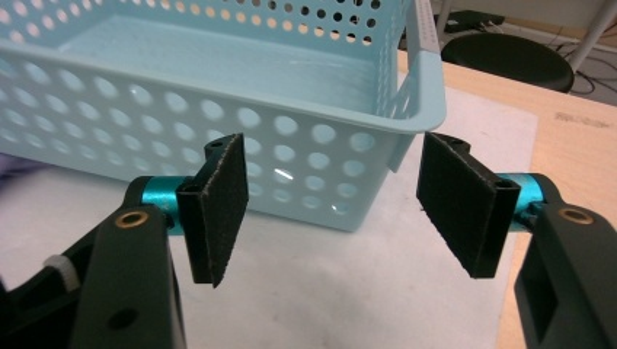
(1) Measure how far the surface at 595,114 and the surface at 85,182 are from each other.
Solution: About 418 mm apart.
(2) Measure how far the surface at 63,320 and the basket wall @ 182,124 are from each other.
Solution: About 98 mm apart.
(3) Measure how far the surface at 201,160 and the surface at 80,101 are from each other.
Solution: About 62 mm apart.
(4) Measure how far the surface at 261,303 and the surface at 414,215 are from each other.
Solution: About 98 mm apart.
